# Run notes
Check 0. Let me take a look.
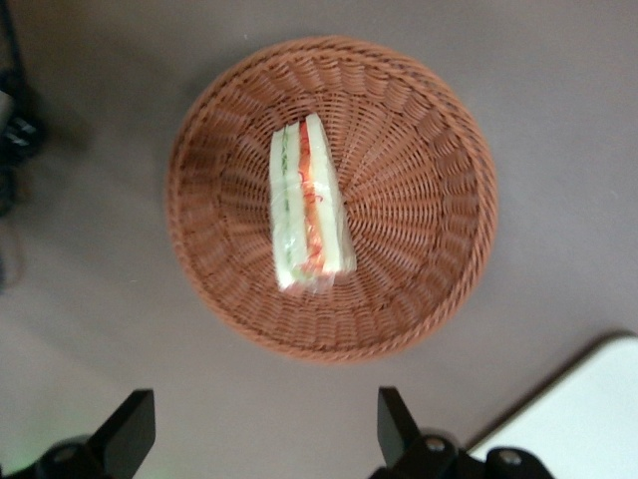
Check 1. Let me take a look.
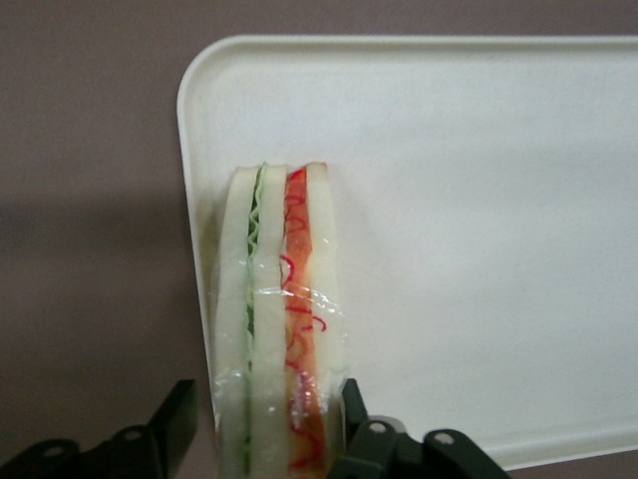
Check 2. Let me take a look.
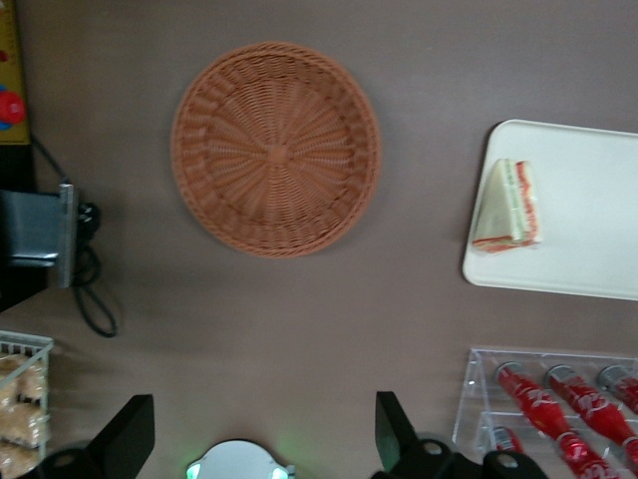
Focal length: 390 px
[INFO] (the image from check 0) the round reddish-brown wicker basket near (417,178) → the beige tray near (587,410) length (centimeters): 33.0
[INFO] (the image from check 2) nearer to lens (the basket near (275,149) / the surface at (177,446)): basket near (275,149)
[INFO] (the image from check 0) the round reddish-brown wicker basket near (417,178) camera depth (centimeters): 36.3
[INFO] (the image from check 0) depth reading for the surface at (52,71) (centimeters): 37.8
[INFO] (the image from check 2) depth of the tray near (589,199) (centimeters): 61.3
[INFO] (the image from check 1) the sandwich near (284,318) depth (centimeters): 15.0
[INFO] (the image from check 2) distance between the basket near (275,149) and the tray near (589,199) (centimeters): 50.3
